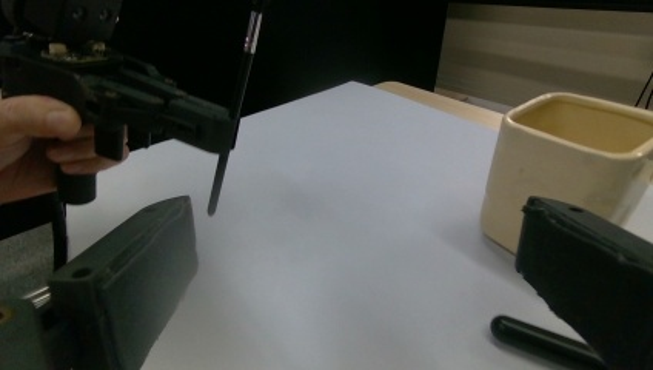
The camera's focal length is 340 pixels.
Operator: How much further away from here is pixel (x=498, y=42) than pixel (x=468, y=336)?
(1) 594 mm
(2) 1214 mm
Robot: 2
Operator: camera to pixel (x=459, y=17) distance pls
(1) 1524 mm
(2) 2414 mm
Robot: 1
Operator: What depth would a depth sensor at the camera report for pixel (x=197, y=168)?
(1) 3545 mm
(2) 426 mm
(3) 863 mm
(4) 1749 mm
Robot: 2
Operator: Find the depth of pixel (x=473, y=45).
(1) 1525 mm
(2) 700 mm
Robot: 1
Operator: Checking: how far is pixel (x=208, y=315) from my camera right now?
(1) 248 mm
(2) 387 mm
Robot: 1
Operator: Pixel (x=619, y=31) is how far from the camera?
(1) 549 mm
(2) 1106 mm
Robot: 2
